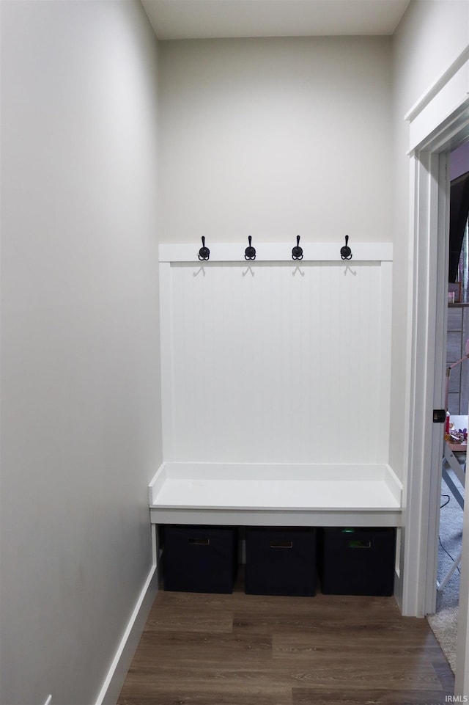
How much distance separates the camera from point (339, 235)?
2.59 metres

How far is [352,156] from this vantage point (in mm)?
2555

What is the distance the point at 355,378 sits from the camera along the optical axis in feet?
8.68

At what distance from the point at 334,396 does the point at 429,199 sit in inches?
41.7

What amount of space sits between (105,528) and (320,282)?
5.12ft

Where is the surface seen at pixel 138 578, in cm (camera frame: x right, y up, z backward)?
(-41, -97, -221)

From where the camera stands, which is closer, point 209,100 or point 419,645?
point 419,645

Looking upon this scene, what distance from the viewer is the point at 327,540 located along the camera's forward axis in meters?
2.45

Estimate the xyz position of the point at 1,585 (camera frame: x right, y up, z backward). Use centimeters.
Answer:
(-48, -48, -106)

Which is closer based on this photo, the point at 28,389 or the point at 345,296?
the point at 28,389

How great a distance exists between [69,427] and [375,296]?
5.68ft

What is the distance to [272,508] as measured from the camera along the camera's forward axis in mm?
2395

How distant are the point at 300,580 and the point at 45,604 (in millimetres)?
1487

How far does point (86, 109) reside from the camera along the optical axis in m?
1.56

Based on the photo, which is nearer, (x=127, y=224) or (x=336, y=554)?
(x=127, y=224)

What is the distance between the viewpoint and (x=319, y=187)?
2.57m

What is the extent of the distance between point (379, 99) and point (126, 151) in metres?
1.32

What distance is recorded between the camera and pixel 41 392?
1254 mm

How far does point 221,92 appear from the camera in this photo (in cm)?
255

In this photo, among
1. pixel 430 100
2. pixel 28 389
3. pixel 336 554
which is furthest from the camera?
pixel 336 554

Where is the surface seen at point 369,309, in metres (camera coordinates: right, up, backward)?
(0.69, 0.22, -2.62)

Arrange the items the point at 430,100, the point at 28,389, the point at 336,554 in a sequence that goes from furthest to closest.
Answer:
the point at 336,554 → the point at 430,100 → the point at 28,389

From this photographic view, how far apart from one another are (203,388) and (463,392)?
9.23ft
